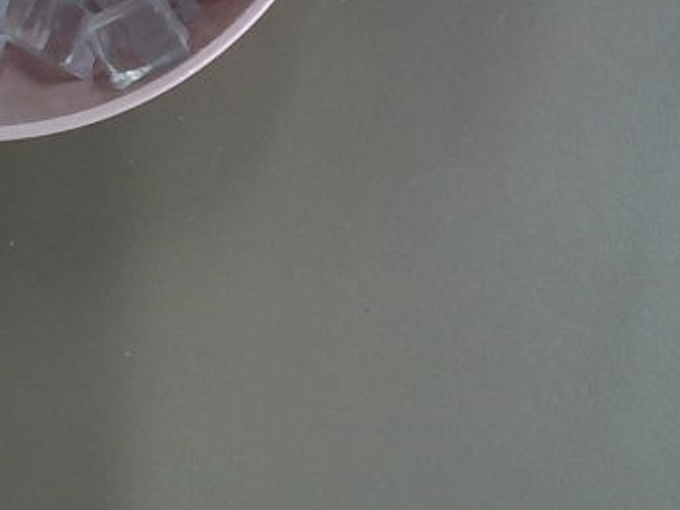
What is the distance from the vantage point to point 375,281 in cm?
32.9

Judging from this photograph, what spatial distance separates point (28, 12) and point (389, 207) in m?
0.142

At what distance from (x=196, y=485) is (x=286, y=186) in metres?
0.116

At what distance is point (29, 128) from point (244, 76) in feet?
0.368

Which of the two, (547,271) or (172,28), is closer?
(172,28)

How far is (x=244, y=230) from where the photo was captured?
1.055 ft

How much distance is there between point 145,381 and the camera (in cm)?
32.5

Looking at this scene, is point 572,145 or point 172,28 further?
point 572,145

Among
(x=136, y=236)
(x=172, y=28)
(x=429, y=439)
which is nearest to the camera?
(x=172, y=28)

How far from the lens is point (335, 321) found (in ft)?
1.081

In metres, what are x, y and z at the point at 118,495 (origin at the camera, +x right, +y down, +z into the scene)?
(-0.082, 0.089, 0.329)

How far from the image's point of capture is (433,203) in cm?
32.8

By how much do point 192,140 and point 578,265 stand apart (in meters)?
0.148

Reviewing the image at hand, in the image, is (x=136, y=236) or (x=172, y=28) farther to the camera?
(x=136, y=236)

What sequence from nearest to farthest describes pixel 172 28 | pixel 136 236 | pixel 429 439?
pixel 172 28, pixel 136 236, pixel 429 439

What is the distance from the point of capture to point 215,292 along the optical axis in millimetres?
323

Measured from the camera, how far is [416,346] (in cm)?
33.4

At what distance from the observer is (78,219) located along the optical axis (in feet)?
1.032

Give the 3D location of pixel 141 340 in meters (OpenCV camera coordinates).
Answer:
(-0.072, 0.031, 0.323)

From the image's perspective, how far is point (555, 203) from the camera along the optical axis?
0.333 m

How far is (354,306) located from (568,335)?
0.262ft

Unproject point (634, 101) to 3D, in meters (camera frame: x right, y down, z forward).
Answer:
(0.106, -0.056, 0.331)

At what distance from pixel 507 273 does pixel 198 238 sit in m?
0.114
